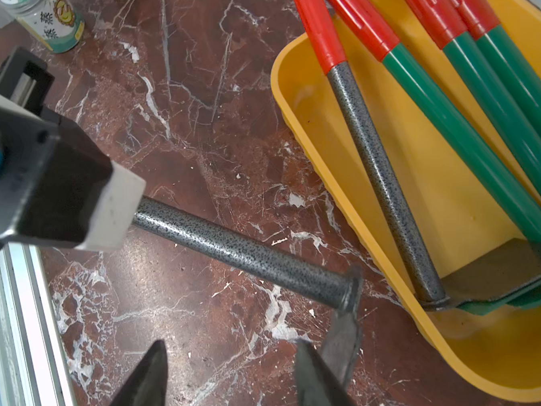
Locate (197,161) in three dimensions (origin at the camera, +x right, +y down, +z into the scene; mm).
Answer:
(-100, -53, 355)

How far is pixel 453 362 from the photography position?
0.232 m

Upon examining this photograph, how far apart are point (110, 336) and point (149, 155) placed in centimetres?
22.3

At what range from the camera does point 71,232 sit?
0.252ft

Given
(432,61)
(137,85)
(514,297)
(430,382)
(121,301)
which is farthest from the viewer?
(137,85)

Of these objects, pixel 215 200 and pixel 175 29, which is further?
pixel 175 29

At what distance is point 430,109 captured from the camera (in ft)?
0.965

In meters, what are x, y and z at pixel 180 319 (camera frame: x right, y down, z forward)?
(-0.108, 0.128, 0.310)

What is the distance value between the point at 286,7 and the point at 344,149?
230 millimetres

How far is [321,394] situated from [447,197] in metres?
0.314

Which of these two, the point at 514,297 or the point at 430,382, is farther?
the point at 430,382

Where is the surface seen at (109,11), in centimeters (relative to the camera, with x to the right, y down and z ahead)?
(-28.0, -31.1, 42.4)

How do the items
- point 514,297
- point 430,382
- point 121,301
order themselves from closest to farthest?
point 514,297, point 430,382, point 121,301

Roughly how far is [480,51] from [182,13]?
1.288 feet

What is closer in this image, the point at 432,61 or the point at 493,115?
the point at 493,115

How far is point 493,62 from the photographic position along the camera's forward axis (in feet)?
0.972

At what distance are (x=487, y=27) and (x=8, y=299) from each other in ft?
2.046

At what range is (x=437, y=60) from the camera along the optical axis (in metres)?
0.358

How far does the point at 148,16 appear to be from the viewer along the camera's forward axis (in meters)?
0.416

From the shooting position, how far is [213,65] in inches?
15.29

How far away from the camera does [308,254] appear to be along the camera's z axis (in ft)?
1.062

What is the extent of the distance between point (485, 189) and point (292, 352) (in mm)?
263

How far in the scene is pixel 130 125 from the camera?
0.371 meters
